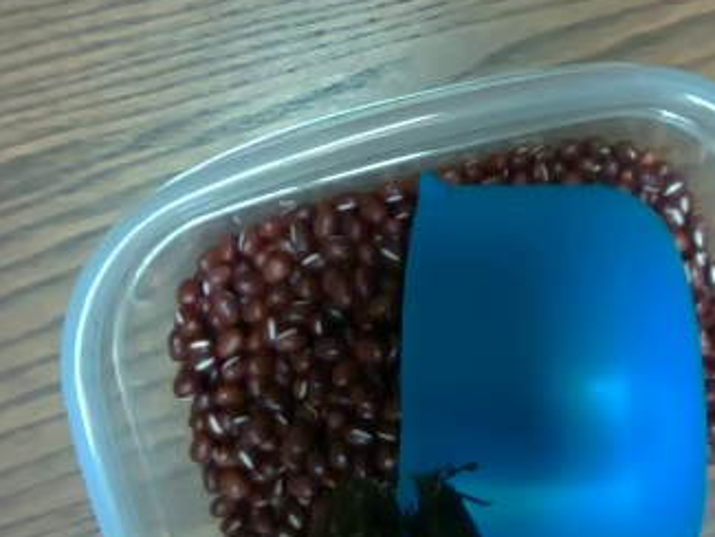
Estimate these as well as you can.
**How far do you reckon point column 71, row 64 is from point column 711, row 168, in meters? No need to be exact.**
0.18 m

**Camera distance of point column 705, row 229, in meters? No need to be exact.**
0.17 m

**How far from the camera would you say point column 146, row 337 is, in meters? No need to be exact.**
0.16 m

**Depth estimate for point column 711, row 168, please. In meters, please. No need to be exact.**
0.15 m

